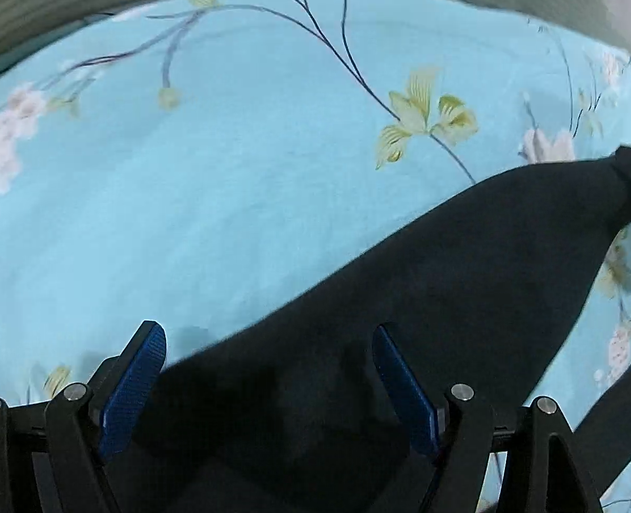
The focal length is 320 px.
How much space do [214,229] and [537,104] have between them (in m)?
0.26

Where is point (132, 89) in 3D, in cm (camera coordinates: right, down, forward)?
(-10.6, -9.8, 14.9)

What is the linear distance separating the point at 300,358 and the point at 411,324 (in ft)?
0.18

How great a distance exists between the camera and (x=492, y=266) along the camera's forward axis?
161mm

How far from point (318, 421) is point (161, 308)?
99 mm

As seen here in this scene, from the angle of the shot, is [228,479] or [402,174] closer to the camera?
[228,479]

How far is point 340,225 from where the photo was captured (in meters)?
0.16

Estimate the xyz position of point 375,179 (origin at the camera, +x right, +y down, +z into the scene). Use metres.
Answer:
(0.031, -0.038, 0.157)

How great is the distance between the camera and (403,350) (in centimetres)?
10.0

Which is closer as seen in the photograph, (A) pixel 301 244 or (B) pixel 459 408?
(B) pixel 459 408

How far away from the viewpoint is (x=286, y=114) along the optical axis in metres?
0.15

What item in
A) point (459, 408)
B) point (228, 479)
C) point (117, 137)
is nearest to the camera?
point (459, 408)

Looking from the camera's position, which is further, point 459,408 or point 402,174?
point 402,174

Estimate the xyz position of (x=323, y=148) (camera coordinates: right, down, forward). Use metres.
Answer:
(0.005, -0.053, 0.154)

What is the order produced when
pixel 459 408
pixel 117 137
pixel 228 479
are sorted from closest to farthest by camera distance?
pixel 459 408
pixel 228 479
pixel 117 137

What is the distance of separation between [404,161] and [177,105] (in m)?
0.12

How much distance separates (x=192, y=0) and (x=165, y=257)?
152 mm

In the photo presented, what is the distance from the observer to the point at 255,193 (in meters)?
0.16

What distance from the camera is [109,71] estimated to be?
14.8 cm

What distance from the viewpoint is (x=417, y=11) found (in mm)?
174

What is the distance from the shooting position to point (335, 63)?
0.15 metres

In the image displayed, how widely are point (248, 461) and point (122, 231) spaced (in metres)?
0.14

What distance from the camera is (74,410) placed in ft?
0.19
